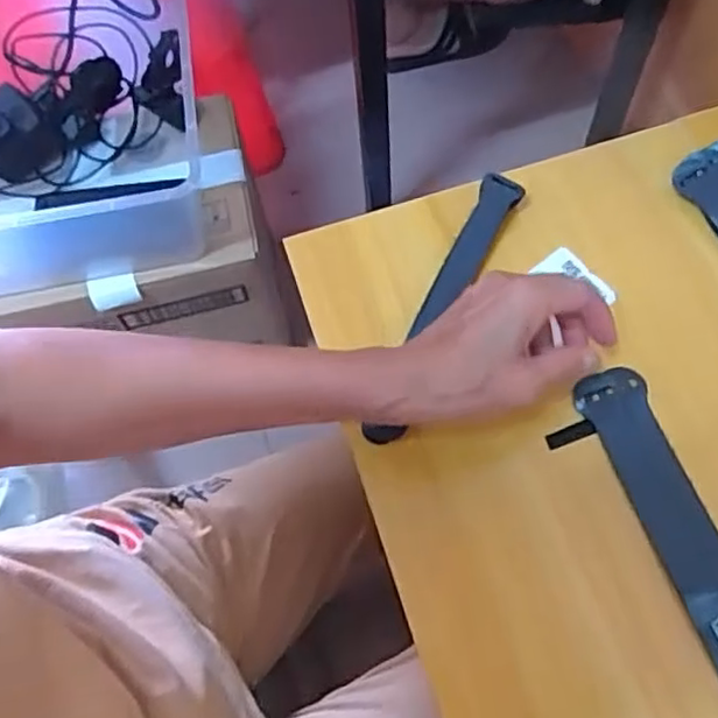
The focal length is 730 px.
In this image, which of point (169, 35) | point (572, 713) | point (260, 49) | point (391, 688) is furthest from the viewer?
point (260, 49)

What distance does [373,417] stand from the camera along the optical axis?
0.36 meters

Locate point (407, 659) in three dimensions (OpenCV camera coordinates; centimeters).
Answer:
(3.3, 18.6, 50.6)

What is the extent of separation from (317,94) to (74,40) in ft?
1.79

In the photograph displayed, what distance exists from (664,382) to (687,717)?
0.17 metres

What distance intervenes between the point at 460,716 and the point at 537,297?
21.6 cm

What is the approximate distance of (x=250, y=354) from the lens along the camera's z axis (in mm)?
367

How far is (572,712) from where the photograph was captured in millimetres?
390

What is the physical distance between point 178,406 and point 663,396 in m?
0.27

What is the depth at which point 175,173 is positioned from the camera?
786 millimetres

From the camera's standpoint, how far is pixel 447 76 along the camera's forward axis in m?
1.24

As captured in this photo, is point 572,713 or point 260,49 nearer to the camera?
point 572,713

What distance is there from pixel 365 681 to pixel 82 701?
0.25 metres

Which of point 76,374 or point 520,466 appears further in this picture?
point 520,466

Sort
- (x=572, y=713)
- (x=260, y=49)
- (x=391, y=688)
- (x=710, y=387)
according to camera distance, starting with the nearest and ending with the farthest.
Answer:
(x=572, y=713) < (x=710, y=387) < (x=391, y=688) < (x=260, y=49)

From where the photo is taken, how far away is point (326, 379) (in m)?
0.36

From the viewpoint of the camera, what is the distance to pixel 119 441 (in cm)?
35.6

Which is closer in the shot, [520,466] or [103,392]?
[103,392]

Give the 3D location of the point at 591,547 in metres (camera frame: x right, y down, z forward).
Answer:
(0.126, 0.098, 0.410)

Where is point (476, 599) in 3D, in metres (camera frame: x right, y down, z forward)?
(0.065, 0.126, 0.419)

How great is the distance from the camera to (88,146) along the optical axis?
2.588ft

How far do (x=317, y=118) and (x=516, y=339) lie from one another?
98.5cm

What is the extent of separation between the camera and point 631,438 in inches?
16.56
